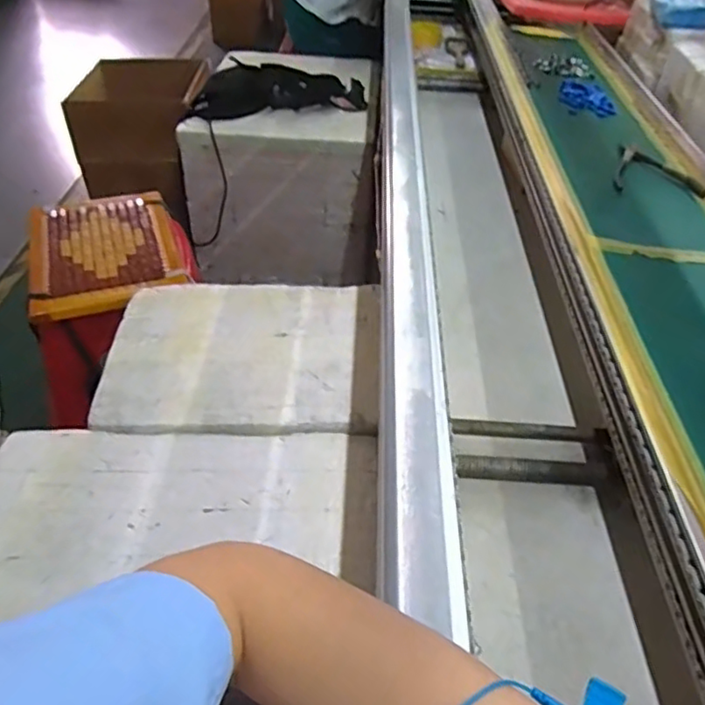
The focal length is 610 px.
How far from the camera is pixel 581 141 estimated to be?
0.855m

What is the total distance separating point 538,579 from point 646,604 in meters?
0.087

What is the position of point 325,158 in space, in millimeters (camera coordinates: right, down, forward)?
(-63, -457, 1436)

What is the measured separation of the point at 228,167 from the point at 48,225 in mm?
480

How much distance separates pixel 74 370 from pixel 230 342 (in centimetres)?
36.0

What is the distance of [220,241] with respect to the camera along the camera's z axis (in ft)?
5.365

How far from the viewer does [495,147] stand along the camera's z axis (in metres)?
1.086

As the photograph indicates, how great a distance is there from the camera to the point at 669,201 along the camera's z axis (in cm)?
75.2

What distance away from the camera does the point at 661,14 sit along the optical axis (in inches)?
44.46

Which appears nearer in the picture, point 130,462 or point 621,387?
point 621,387

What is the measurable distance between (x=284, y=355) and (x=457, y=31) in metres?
1.176

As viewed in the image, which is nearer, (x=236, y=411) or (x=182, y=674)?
(x=182, y=674)

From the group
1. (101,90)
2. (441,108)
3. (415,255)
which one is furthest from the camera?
(101,90)

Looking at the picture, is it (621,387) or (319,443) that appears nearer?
(621,387)

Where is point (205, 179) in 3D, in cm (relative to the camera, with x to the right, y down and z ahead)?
(-36.9, -43.5, 153.1)

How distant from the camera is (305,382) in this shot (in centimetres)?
80.3

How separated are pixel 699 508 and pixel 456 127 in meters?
0.923

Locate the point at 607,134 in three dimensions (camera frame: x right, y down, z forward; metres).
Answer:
(0.369, -0.316, 0.882)

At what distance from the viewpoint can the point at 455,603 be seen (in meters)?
0.353

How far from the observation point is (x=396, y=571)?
36.5 centimetres

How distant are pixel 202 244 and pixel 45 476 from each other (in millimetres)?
1001

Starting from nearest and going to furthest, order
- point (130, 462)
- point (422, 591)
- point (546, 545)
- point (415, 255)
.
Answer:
point (422, 591) < point (546, 545) < point (415, 255) < point (130, 462)

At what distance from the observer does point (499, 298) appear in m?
0.761
